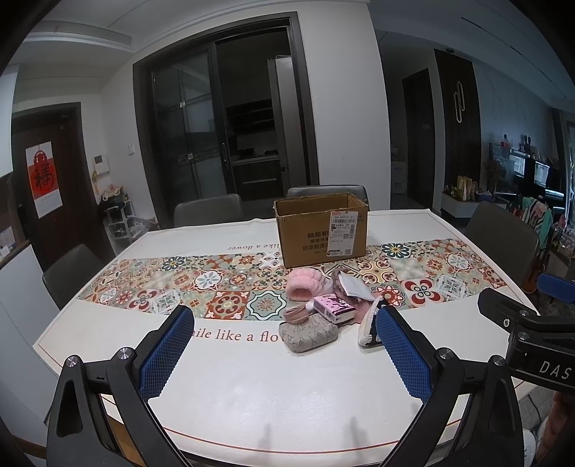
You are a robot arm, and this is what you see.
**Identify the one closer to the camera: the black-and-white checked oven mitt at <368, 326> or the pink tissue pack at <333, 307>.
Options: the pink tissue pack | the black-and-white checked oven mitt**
the black-and-white checked oven mitt

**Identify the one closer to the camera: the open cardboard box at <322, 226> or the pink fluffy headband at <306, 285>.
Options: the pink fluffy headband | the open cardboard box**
the pink fluffy headband

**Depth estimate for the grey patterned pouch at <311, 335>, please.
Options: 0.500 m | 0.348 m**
0.348 m

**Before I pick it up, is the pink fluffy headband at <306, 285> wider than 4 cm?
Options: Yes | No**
Yes

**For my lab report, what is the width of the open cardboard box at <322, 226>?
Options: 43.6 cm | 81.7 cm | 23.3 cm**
23.3 cm

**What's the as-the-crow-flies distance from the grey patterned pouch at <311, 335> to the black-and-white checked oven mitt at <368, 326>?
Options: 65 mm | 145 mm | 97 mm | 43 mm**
97 mm

